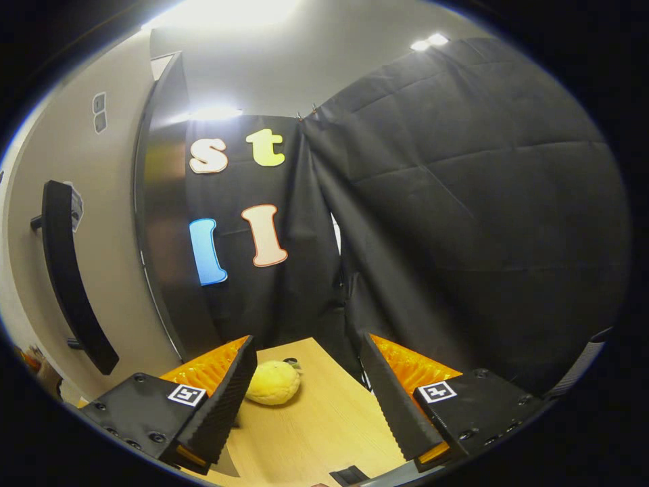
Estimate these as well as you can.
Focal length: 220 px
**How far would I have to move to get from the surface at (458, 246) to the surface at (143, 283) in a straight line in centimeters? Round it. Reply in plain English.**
Taking depth into account, the surface at (458, 246) and the surface at (143, 283) are 70 centimeters apart.

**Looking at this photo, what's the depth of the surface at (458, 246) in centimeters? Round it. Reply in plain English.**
Along the camera's viewing axis, the surface at (458, 246) is 52 centimeters out.

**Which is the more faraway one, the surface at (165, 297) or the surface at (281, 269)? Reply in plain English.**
Out of the surface at (165, 297) and the surface at (281, 269), the one further from the camera is the surface at (281, 269).

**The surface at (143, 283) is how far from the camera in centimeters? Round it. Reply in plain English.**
The camera sees the surface at (143, 283) at a depth of 22 centimeters.

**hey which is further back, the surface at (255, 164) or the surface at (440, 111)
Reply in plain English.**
Of the pair the surface at (255, 164) and the surface at (440, 111), the one farther out is the surface at (255, 164).

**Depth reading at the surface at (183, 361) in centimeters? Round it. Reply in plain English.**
The camera is separated from the surface at (183, 361) by 24 centimeters.

